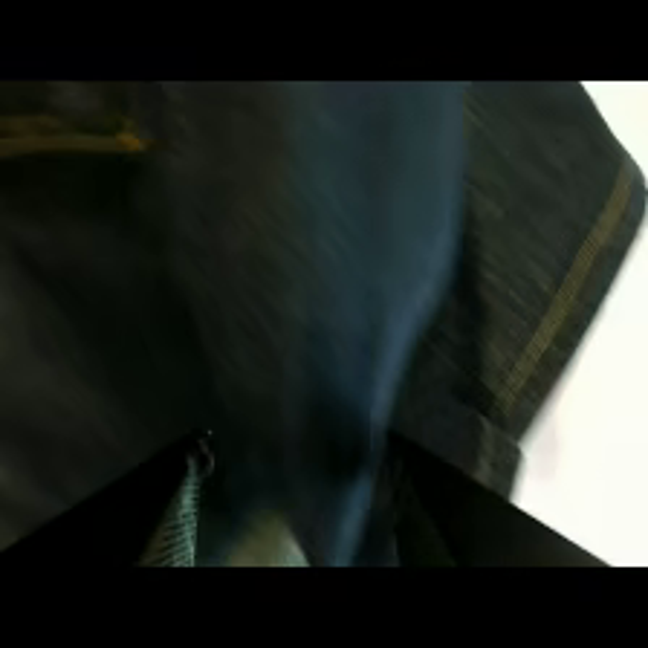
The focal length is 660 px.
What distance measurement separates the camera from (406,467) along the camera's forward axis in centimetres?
17.4

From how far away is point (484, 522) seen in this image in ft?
0.46

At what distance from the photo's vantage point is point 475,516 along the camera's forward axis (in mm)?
143

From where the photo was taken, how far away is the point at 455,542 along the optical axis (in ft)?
0.46

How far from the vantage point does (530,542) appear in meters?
0.13

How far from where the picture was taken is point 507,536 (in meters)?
0.13
